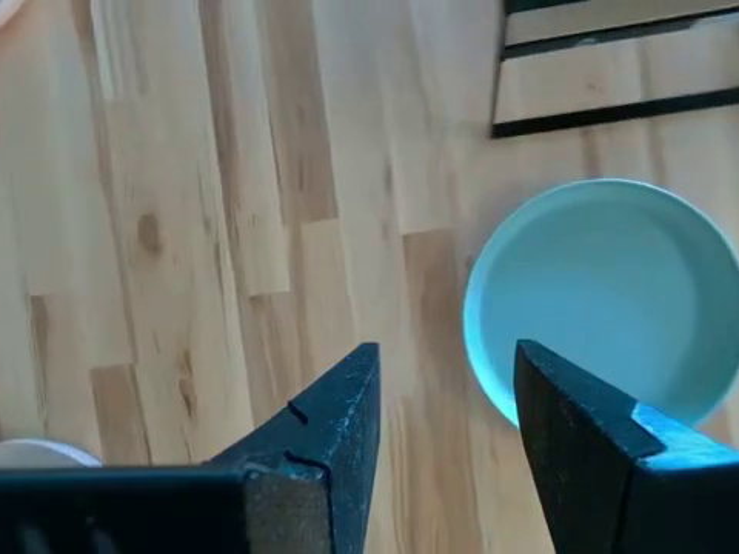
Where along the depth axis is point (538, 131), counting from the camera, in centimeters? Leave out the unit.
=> 34.6
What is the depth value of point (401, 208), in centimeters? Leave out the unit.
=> 36.7
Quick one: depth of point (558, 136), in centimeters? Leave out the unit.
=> 34.4
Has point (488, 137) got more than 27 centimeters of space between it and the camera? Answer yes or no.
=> Yes.
